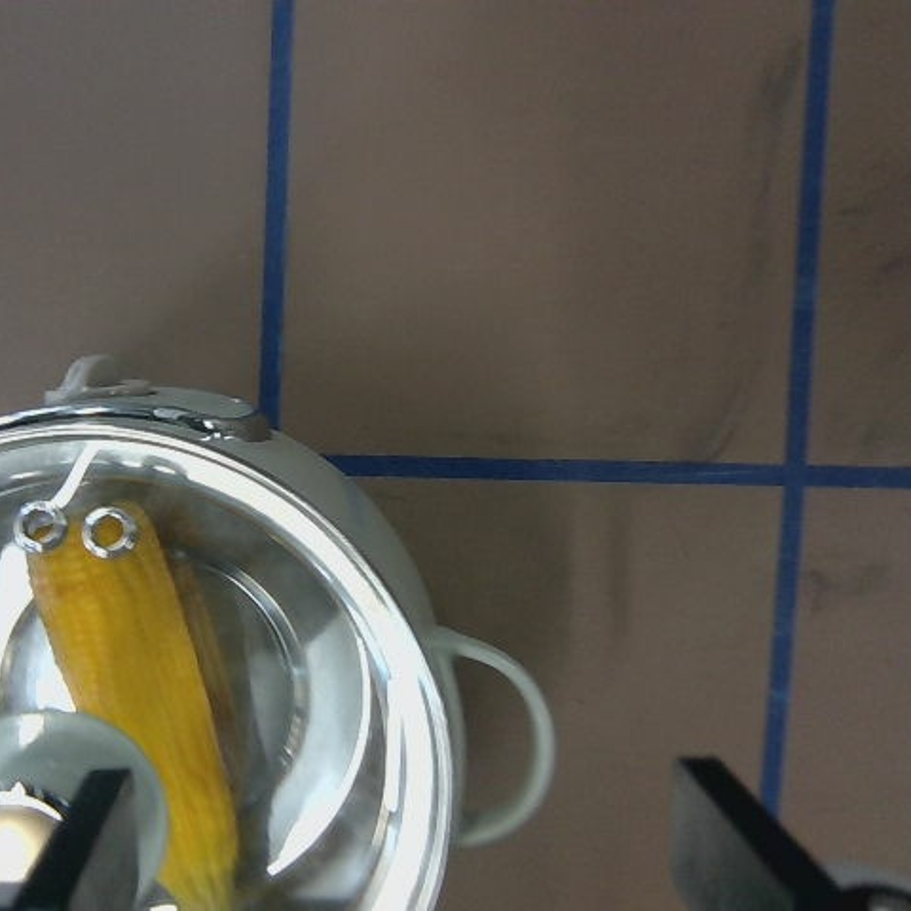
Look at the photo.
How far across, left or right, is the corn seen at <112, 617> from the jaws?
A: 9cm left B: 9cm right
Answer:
A
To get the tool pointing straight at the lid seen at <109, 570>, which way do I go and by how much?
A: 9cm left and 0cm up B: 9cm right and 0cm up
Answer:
A
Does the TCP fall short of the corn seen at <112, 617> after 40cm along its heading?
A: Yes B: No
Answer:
B
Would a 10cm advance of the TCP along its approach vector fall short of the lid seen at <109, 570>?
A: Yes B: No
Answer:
A
